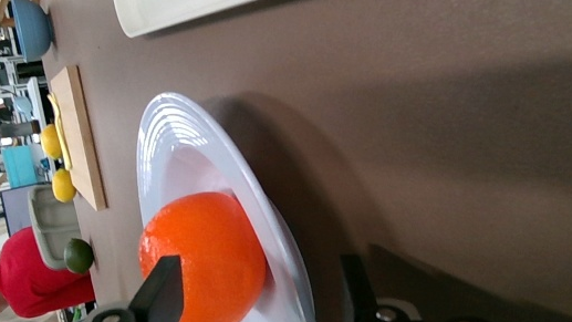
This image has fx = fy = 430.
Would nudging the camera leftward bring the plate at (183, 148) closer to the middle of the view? yes
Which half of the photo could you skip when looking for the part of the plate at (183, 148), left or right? right
